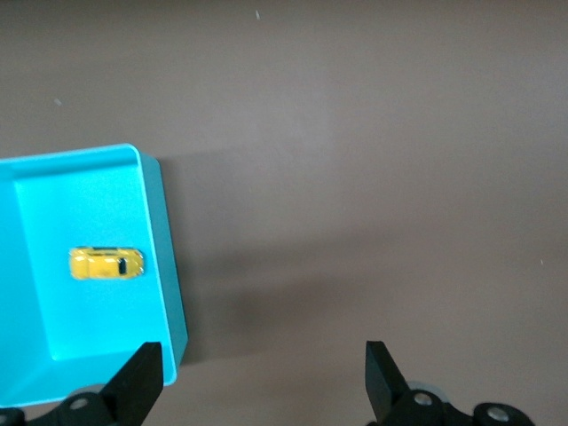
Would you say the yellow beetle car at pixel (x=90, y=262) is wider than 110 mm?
No.

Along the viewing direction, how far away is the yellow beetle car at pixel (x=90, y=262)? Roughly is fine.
Around 19 in.

